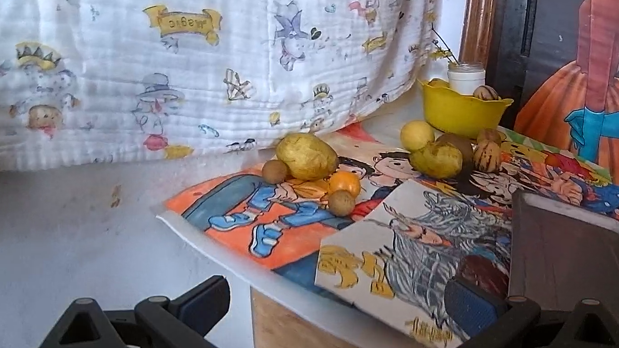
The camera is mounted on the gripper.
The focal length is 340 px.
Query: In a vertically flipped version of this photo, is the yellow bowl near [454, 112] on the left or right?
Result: Right
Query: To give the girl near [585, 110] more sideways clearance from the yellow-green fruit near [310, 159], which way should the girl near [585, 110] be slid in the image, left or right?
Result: Right
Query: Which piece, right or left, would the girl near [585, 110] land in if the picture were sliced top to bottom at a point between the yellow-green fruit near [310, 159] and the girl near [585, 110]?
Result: Right
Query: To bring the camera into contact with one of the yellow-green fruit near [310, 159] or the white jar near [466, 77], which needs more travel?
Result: The white jar
